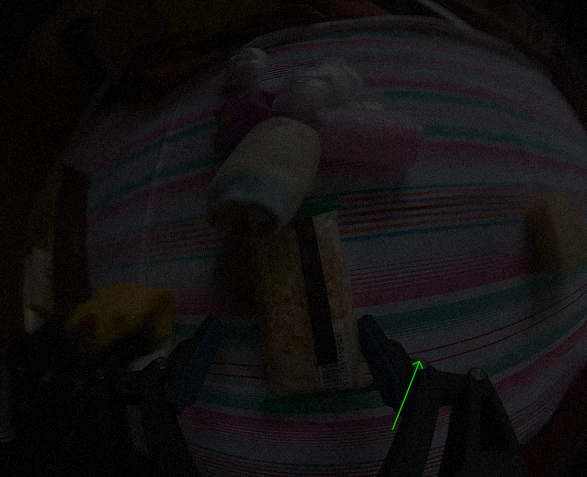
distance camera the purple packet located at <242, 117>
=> 13.3 cm
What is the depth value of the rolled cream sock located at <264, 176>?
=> 9.2 cm
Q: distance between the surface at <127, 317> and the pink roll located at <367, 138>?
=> 16.8 cm
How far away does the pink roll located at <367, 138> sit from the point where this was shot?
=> 10.8 cm
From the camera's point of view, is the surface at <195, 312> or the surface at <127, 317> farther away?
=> the surface at <195, 312>
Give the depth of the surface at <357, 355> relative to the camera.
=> 10.2 cm
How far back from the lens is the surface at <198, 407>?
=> 12.7 cm
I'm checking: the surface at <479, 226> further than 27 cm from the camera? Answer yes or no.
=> no
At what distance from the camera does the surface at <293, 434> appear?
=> 11.1 cm
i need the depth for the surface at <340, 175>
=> 14.1 cm
